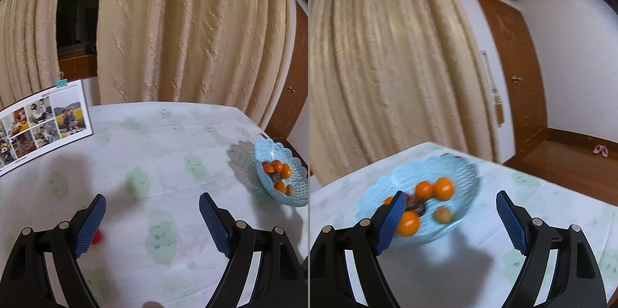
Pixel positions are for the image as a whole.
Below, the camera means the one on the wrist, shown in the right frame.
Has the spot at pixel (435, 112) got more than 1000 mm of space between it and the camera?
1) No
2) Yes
1) No
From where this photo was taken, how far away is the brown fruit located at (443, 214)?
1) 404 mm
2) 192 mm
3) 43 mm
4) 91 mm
2) 192 mm
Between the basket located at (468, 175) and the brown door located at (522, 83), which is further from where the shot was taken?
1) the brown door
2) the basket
1) the brown door
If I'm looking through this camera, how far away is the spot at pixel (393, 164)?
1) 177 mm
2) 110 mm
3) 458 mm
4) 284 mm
3) 458 mm
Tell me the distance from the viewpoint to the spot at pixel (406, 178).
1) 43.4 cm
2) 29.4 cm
2) 29.4 cm
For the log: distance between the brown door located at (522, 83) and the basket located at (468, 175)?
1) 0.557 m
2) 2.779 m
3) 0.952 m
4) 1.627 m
4) 1.627 m
